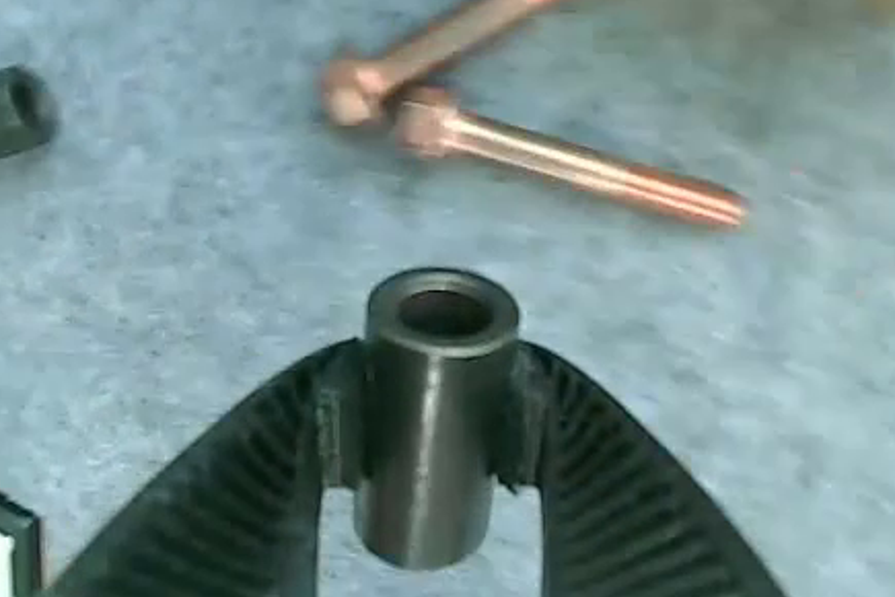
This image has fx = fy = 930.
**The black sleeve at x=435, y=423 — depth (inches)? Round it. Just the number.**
4

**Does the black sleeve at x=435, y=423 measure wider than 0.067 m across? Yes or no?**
No

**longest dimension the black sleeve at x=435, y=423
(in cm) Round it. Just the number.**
4

